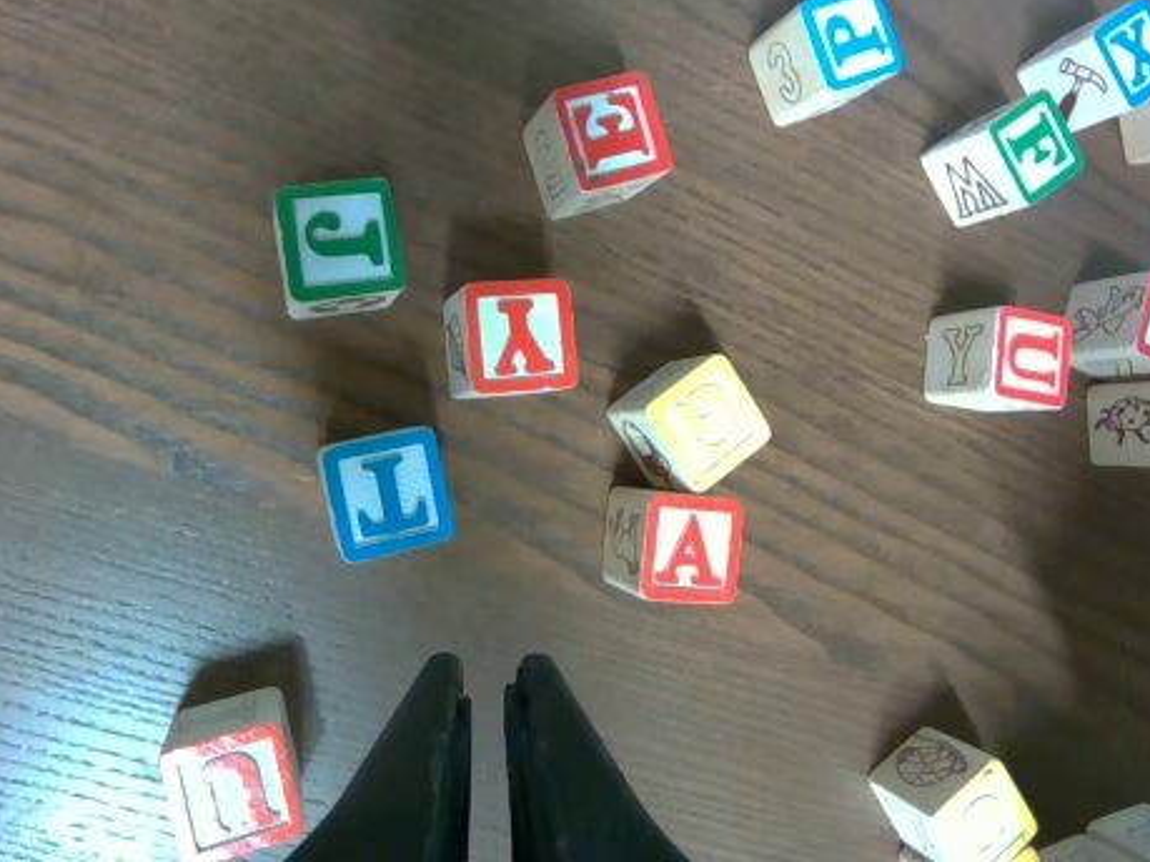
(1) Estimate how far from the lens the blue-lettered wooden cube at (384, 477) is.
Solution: 210 mm
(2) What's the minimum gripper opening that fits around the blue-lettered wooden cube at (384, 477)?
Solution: 31 mm
